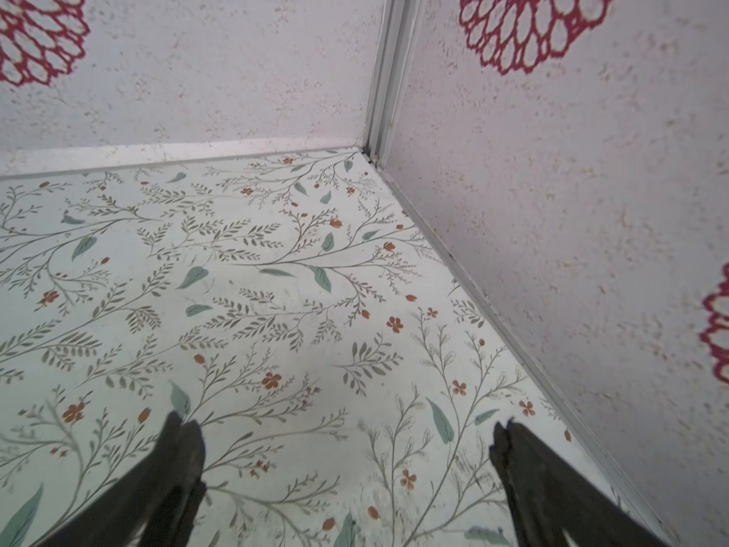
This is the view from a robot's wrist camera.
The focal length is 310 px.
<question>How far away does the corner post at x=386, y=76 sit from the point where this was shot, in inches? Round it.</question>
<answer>The depth is 19 in.</answer>
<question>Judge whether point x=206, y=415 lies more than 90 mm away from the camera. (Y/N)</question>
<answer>Y</answer>
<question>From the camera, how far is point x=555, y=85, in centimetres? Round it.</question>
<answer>Point x=555, y=85 sits about 29 cm away.</answer>
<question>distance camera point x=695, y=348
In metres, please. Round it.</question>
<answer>Estimated at 0.24 m.</answer>
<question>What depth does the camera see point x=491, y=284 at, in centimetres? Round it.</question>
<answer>About 41 cm from the camera.</answer>
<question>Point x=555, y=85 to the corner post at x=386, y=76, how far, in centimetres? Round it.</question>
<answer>Around 27 cm.</answer>
